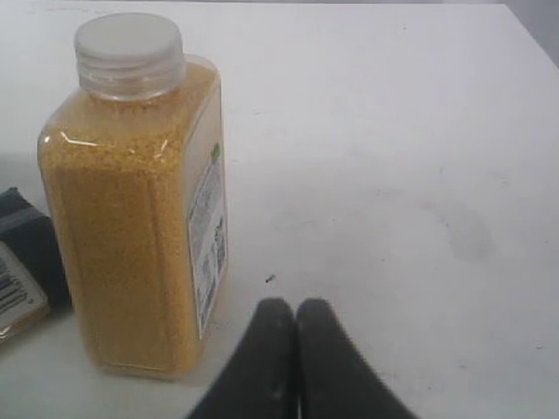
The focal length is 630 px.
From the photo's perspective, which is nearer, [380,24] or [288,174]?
[288,174]

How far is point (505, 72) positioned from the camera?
567mm

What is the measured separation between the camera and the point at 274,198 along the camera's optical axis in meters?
0.419

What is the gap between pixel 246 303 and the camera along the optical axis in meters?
0.349

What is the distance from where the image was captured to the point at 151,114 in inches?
9.63

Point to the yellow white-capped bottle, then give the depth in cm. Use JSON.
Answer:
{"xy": [132, 222], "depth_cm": 24.6}

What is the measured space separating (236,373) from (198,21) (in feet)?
1.993

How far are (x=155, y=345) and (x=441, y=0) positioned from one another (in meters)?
0.613

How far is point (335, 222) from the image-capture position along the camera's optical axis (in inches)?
15.81

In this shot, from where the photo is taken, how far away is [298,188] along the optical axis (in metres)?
0.428

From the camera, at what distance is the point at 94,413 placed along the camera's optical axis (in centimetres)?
29.6

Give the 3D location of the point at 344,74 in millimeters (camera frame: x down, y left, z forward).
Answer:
(-121, -59, 561)

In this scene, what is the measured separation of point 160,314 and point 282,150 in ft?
0.707

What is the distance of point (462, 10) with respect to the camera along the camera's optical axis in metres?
0.681

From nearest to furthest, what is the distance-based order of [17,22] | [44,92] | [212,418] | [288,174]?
[212,418] → [288,174] → [44,92] → [17,22]

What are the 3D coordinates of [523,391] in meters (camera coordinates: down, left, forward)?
(0.087, -0.117, 0.307)

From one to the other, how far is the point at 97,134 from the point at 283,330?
0.155 metres

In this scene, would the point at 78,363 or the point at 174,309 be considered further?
the point at 78,363
